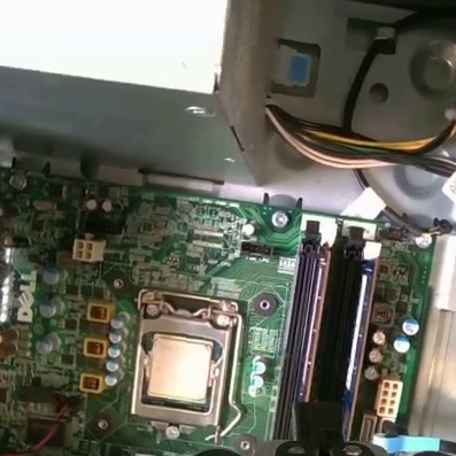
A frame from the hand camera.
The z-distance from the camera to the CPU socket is 22.7 cm.
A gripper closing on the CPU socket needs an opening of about 4.9 cm.
